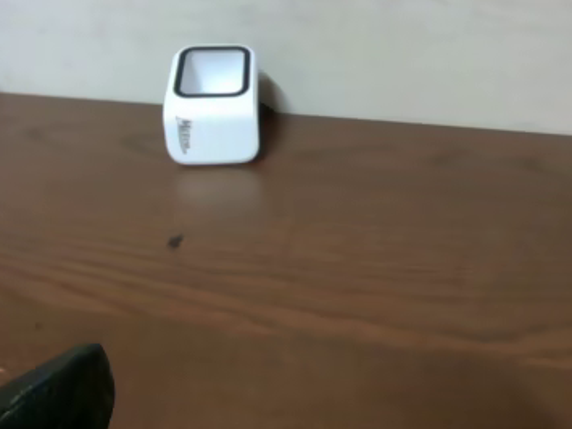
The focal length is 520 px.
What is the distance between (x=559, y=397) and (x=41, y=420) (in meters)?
0.273

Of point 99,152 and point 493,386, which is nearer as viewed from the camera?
point 493,386

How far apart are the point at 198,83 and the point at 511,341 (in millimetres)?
372

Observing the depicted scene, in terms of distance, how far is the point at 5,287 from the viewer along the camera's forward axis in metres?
0.389

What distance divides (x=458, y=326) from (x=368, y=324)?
0.057 metres

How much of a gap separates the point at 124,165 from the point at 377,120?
10.82 inches

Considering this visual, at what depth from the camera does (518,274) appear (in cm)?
35.7

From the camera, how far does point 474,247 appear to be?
0.386m

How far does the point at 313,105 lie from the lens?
611 mm

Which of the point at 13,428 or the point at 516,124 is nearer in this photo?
the point at 13,428

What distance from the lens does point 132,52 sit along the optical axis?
639 millimetres

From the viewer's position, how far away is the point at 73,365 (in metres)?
0.091

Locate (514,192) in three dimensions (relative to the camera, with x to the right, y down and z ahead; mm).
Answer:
(208, -20, 450)

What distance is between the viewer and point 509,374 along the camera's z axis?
0.287 metres

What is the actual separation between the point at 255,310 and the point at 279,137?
0.263 metres

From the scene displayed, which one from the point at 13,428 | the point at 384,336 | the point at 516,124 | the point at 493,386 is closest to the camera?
the point at 13,428

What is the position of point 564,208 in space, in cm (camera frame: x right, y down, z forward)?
(24.1, -0.4, 42.2)

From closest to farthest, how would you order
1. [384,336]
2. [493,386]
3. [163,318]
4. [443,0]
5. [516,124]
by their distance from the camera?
[493,386] → [384,336] → [163,318] → [443,0] → [516,124]

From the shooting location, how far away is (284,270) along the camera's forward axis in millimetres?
382

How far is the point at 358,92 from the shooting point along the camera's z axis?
23.08 inches

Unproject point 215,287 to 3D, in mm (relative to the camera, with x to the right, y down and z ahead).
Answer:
(-47, 50, 373)

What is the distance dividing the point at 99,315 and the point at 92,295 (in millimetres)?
21

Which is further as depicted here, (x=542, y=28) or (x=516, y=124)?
(x=516, y=124)
